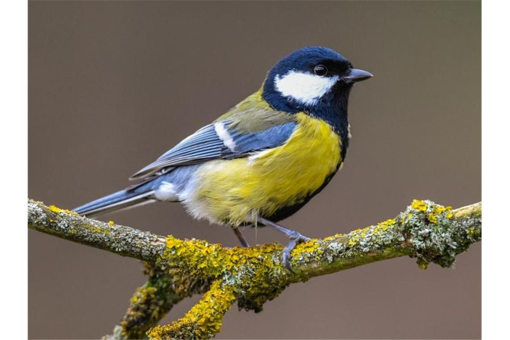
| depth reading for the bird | 12.9 in |
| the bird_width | 2.4 in |
